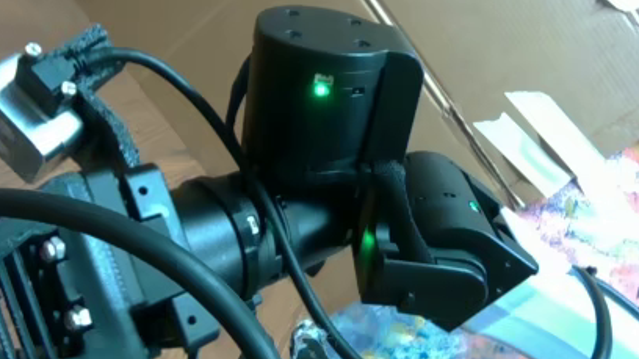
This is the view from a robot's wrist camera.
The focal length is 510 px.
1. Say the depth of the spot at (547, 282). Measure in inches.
10.9in
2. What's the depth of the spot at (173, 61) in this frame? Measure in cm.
94.6cm
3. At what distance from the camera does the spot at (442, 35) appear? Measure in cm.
86.2cm
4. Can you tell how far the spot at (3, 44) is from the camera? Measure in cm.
69.8cm
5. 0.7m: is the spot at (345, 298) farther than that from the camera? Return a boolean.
true
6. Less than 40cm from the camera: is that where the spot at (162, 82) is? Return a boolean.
false
